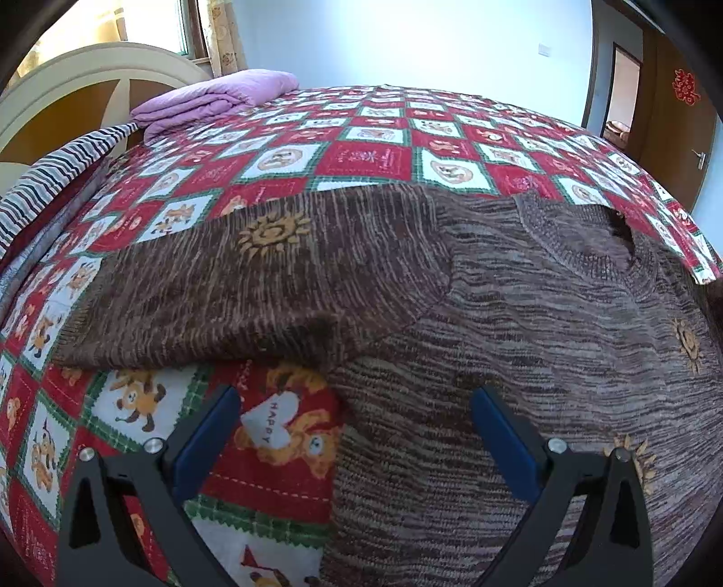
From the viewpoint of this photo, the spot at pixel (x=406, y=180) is 24 centimeters away.
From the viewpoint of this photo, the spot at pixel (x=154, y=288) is 17 centimeters away.
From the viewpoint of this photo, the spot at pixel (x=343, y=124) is 38 centimeters away.
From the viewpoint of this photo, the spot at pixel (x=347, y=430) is 10 centimeters away.
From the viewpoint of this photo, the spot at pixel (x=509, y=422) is 7 centimeters away.
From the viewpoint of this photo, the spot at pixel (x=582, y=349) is 12 centimeters away.
